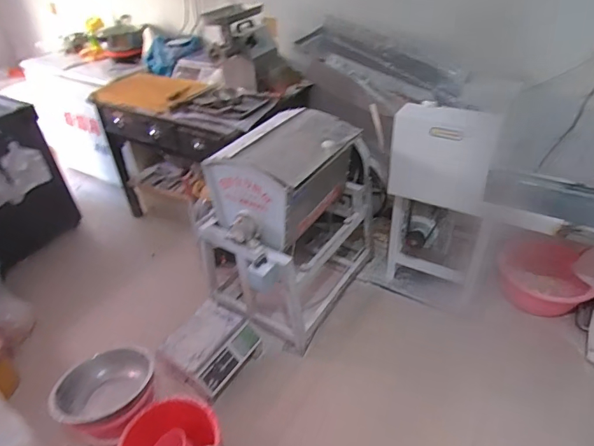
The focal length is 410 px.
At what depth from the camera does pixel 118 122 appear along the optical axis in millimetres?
2437

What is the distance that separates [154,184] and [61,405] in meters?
1.475

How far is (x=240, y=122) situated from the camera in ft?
6.355

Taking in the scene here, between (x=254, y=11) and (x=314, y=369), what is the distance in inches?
71.48

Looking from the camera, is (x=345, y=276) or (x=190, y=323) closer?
(x=190, y=323)

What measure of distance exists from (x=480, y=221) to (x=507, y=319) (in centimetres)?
50.0

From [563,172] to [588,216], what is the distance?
22.8 cm

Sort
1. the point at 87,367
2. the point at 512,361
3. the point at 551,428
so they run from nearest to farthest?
the point at 87,367, the point at 551,428, the point at 512,361

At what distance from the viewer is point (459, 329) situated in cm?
207.4

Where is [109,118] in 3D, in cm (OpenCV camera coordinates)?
(-111.6, -62.0, 243.5)

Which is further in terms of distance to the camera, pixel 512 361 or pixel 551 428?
pixel 512 361

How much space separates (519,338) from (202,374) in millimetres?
1485

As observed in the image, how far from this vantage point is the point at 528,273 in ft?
6.680

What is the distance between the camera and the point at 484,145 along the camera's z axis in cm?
177.5

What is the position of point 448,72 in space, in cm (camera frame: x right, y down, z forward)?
(67.6, -67.0, 185.6)

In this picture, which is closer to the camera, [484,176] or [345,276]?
[484,176]

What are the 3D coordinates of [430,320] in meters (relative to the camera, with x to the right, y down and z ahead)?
(0.675, 0.495, 2.101)

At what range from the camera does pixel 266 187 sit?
150.2 cm

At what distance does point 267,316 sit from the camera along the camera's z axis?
197.1 cm

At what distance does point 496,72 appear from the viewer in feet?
5.845

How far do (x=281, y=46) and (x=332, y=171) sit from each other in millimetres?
1297

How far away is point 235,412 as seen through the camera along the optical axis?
1.668 m

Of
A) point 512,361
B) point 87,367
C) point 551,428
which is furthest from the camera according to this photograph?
point 512,361
